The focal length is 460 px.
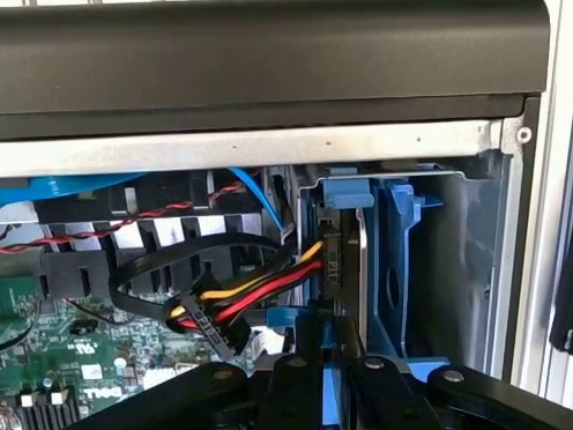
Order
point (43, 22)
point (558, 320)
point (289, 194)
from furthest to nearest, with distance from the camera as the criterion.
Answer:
point (558, 320) → point (289, 194) → point (43, 22)

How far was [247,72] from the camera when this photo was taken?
13.0cm

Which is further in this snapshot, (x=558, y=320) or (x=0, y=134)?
(x=558, y=320)

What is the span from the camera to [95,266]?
228 mm

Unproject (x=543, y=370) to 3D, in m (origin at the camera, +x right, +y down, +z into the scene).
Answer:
(0.215, 0.130, 0.377)

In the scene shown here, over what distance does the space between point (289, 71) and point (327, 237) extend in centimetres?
5.9

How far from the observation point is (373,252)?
0.683ft

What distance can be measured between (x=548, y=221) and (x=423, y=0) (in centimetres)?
26.7

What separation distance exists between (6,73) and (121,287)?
0.131m

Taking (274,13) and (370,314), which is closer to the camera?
(274,13)

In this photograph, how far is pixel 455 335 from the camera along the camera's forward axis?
0.668 ft

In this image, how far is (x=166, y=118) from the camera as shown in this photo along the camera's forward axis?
0.135 meters

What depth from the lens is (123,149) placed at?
137mm

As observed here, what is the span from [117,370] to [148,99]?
262 millimetres

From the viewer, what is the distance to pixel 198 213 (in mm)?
211

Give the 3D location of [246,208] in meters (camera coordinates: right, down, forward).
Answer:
(-0.019, -0.003, 0.215)

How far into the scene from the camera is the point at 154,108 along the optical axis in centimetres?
13.2

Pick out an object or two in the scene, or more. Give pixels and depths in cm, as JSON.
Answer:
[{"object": "blue-framed disk", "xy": [351, 282], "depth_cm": 17.3}]
